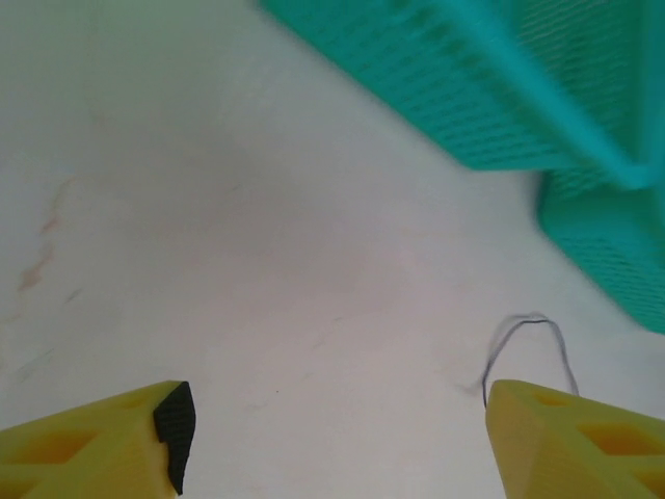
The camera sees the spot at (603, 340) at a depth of 36.3 cm.
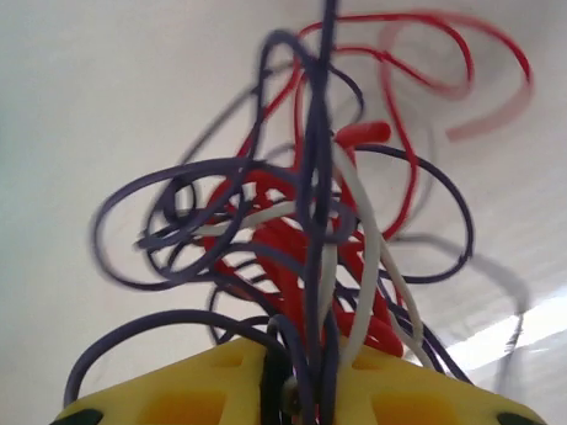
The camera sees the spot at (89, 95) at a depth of 19.5 cm.
